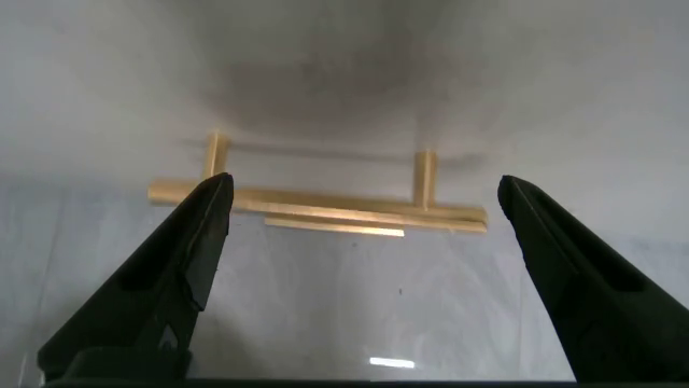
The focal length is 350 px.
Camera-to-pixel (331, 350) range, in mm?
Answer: roughly 543 mm
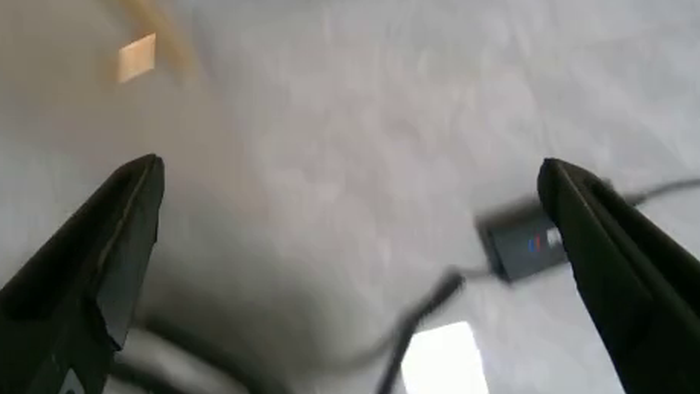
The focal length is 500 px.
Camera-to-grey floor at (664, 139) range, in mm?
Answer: roughly 818 mm
